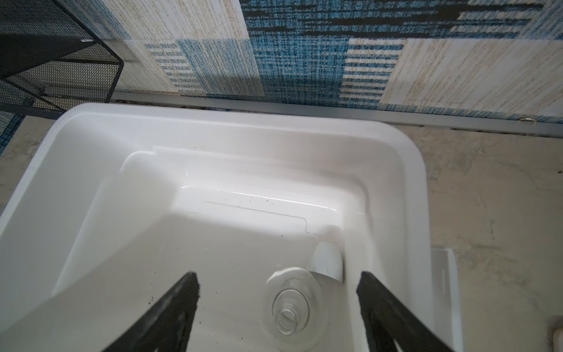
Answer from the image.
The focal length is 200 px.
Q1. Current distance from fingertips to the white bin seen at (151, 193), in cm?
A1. Roughly 27.7 centimeters.

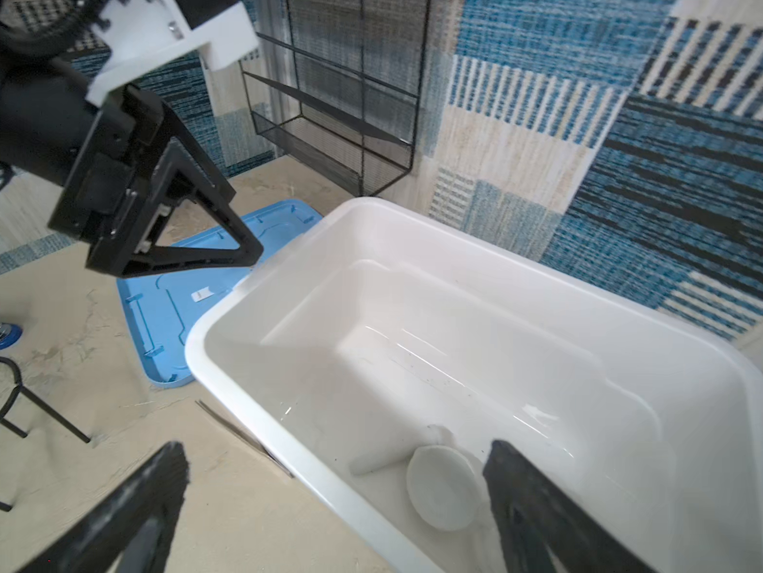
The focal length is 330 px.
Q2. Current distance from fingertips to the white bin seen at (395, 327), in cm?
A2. Roughly 35.3 centimeters.

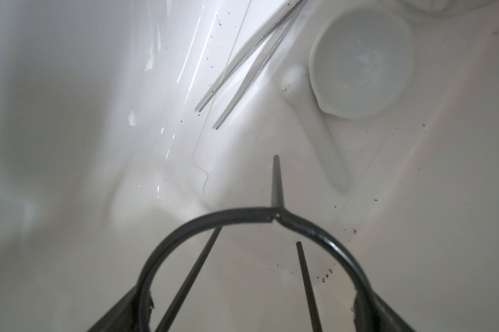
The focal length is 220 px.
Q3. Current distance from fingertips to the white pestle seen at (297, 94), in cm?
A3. Roughly 13.0 centimeters.

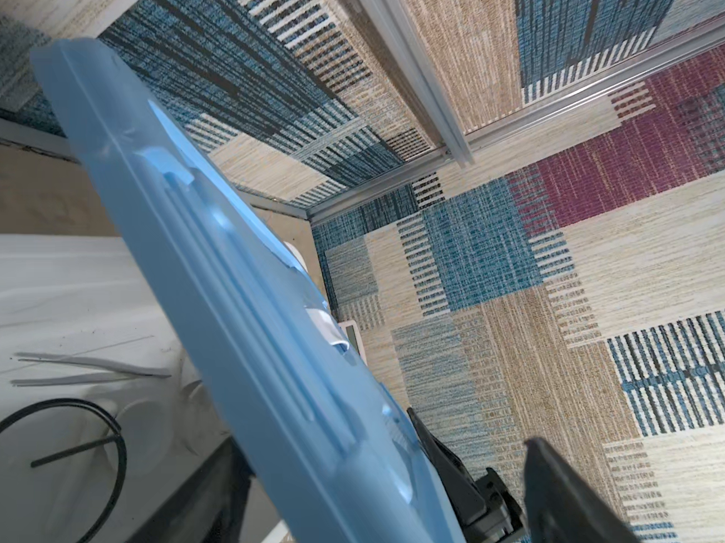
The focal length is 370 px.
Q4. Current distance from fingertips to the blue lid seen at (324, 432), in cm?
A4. Roughly 1.9 centimeters.

